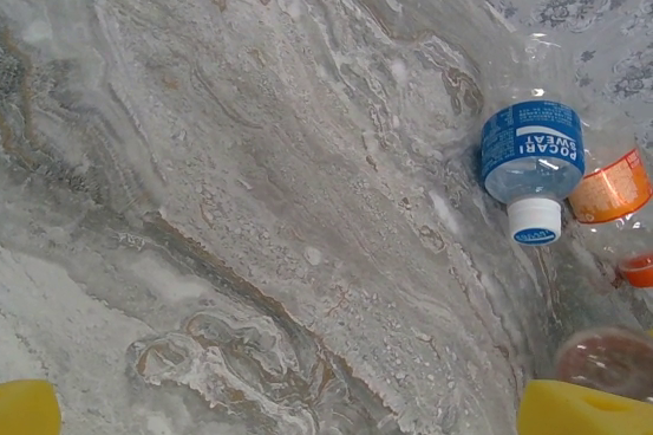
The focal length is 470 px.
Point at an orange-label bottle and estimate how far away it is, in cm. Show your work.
Pixel: (614, 190)
Opposite edges: (599, 170), (624, 214)
Size in the image = √((624 − 599)² + (214 − 170)²) = 51 px
Real size ≈ 3.9 cm
Distance = focal length × real size / size in the image = 470 × 3.9 / 51 = 35.9 cm
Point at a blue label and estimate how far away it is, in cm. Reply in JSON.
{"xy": [539, 128], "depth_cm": 30.0}
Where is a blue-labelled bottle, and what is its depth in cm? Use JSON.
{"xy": [533, 151], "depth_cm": 29.6}
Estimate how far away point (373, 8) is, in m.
0.35
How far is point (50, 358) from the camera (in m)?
0.18
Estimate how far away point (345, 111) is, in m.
0.30
